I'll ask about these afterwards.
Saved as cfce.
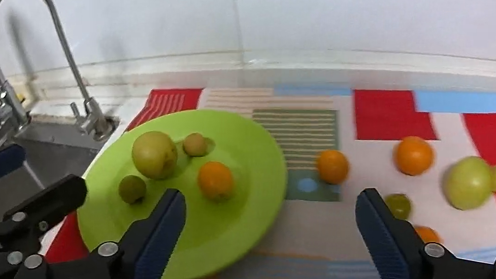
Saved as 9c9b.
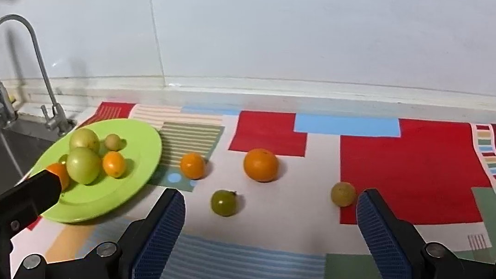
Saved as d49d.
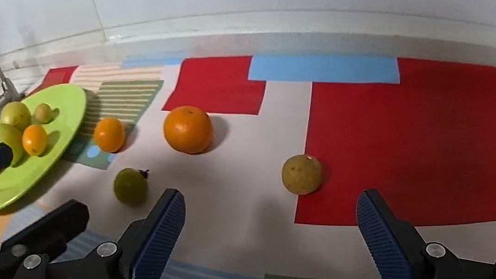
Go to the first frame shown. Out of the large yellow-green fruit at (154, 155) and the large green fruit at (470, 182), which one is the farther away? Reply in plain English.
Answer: Of the large yellow-green fruit at (154, 155) and the large green fruit at (470, 182), the one sitting further away is the large yellow-green fruit.
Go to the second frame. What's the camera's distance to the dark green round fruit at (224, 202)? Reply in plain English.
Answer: The z-distance from the camera to the dark green round fruit at (224, 202) is 28.2 centimeters.
